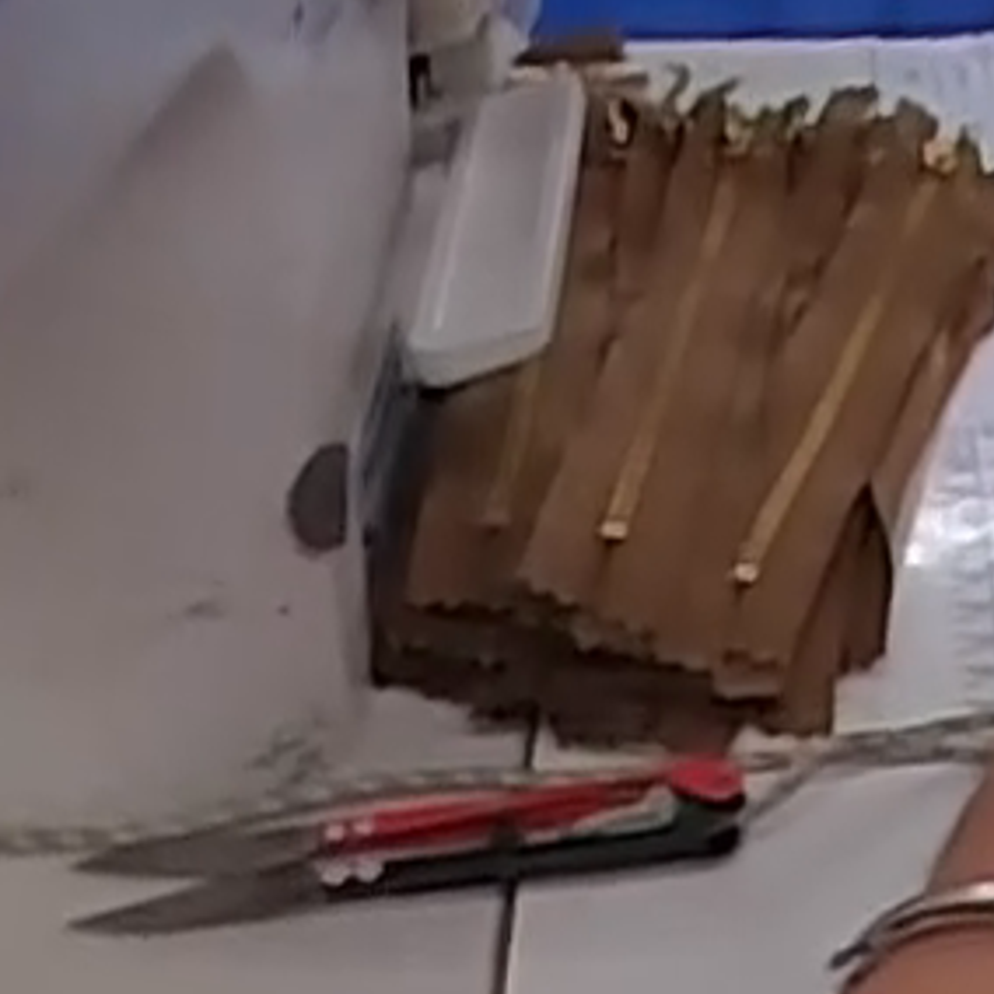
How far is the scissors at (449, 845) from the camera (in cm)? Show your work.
Opposite edges: (84, 871), (742, 778)
Real size across the view: about 10.7 cm
Size in pixels = sqrt((742 - 84)^2 + (871 - 778)^2) = 665 px
Focal length: about 2360 px
Distance = focal length * real size / size in pixels = 2360 * 10.7 / 665 = 38.0 cm
